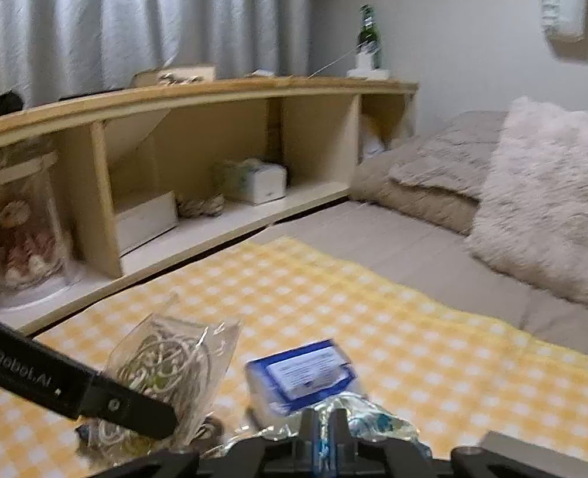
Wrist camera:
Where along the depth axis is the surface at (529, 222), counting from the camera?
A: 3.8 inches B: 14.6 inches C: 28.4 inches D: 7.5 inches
C
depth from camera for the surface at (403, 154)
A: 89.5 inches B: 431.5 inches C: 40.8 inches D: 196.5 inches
C
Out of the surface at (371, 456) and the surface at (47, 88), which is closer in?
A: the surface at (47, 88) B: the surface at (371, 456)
B
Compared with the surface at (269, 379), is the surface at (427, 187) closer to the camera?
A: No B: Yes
A
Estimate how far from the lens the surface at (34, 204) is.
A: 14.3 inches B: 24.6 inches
B
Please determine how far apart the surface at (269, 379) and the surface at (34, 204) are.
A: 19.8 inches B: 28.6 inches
A
